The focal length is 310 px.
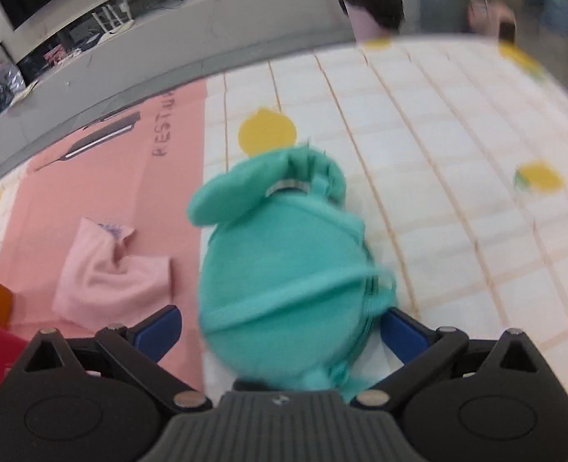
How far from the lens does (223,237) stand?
0.168m

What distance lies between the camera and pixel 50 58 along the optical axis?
4.094ft

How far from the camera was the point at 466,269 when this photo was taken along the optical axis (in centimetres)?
15.7

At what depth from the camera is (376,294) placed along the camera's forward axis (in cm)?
13.9

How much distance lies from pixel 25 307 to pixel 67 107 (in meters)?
1.668

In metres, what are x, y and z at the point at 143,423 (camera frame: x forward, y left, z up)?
(0.050, 0.029, -0.039)

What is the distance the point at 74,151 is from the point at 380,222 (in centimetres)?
34.6

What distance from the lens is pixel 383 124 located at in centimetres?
23.1

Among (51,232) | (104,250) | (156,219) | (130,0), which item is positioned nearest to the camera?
(104,250)

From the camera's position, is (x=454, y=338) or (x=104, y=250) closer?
(x=454, y=338)

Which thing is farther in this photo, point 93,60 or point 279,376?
point 93,60

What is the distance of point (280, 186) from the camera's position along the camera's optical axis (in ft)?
0.557

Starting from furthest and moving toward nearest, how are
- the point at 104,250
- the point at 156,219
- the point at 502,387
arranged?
the point at 156,219, the point at 104,250, the point at 502,387

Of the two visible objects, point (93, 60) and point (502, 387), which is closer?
point (502, 387)

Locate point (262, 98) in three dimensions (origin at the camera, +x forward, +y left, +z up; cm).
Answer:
(27.3, 2.0, 12.3)

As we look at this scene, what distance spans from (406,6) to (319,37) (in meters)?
0.485

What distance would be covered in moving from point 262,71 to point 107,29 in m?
1.554

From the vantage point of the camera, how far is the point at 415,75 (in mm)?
260

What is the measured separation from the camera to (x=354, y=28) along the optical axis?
102.7cm

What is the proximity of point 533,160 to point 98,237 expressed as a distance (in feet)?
1.098

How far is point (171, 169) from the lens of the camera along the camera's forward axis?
0.247 metres

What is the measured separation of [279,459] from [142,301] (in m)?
0.161

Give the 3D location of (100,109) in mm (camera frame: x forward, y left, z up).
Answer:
(1318, 943, 627)
